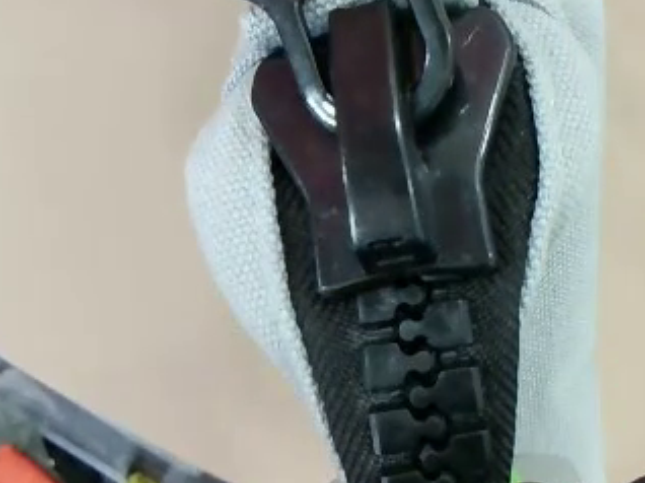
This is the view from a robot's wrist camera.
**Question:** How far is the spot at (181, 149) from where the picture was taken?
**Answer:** 39.6cm

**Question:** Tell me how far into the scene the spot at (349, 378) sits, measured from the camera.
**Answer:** 8.8cm

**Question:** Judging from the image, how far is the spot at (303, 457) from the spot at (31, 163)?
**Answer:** 25.1cm

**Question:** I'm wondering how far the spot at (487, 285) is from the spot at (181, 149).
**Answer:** 33.0cm

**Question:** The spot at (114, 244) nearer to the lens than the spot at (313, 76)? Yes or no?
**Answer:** No

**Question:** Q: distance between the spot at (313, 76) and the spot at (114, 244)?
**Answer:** 35.6cm

